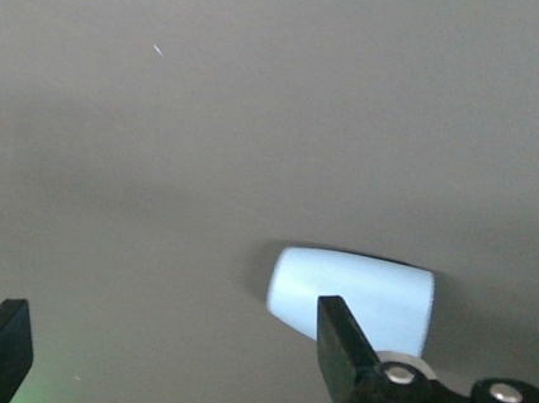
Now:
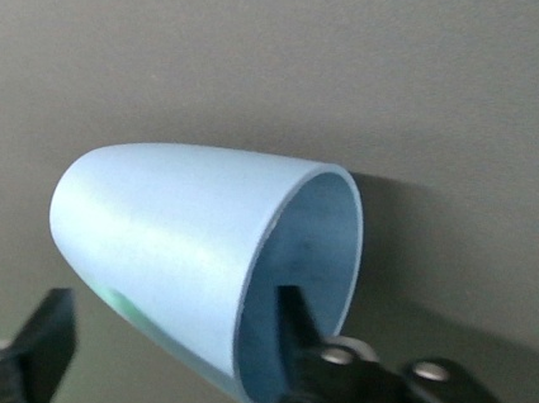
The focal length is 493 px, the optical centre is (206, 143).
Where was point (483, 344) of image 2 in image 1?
[471, 355]
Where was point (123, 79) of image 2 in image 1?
[281, 212]
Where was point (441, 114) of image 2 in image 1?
[468, 262]
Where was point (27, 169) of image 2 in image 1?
[176, 250]
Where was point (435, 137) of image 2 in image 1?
[464, 270]
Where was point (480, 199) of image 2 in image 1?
[479, 297]
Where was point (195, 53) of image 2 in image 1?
[339, 209]
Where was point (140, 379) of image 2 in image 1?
[256, 382]
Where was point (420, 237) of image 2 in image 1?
[450, 311]
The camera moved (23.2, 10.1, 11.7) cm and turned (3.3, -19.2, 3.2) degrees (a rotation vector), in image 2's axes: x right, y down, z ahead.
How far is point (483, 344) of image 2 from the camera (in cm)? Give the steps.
Same point in image 1: (471, 355)
Lens distortion: small
Without the rotation = (471, 355) rotated by (-3.3, 19.2, -3.2) degrees = (777, 437)
Disparity in x = 777 - 483 = 294 px
Pixels from centre = 777 - 206 = 571 px
Depth = (focal length * move right - pixels from centre * move ahead) / disparity = (493 * 23.2 - 571 * 11.7) / 294 = (11437.6 - 6680.7) / 294 = 4756.9 / 294 = 16.2 cm
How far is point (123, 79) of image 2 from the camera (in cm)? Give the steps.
Same point in image 1: (281, 212)
Lens distortion: small
Without the rotation = (281, 212) rotated by (-3.3, 19.2, -3.2) degrees = (474, 242)
Disparity in x = 474 - 123 = 351 px
Pixels from centre = 474 - 206 = 268 px
Depth = (focal length * move right - pixels from centre * move ahead) / disparity = (493 * 23.2 - 268 * 11.7) / 351 = (11437.6 - 3135.6) / 351 = 8302 / 351 = 23.7 cm
